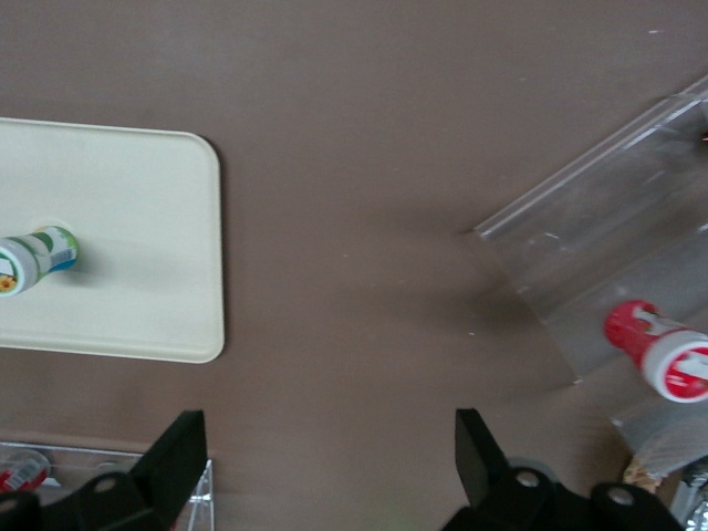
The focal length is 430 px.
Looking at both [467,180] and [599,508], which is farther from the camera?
[467,180]

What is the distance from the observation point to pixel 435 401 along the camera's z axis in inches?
21.02

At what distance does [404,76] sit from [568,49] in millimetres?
157

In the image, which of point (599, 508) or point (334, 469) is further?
point (334, 469)

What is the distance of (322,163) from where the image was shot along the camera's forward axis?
443 mm

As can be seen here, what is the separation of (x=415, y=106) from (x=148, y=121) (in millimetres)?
272

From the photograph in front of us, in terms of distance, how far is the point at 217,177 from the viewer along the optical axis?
44.7 cm

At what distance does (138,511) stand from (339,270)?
1.320ft

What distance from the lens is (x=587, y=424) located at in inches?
21.21

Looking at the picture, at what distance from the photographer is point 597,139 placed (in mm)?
428

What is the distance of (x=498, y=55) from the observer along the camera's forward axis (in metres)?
0.406

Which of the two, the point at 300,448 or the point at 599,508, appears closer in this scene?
the point at 599,508

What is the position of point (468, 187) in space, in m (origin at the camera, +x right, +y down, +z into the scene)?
(0.115, -0.083, 0.448)

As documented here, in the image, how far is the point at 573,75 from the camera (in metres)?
0.410

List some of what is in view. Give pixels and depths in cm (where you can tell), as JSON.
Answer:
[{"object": "clear acrylic stand", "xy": [618, 232]}, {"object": "tray", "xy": [145, 199], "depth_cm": 45.9}, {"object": "red-lidded gum bottle", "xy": [662, 352], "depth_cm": 31.7}]

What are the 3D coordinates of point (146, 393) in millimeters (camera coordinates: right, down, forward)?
(-272, 163, 542)

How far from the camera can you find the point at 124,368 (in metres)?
0.531

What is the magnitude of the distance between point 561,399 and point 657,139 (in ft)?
1.036
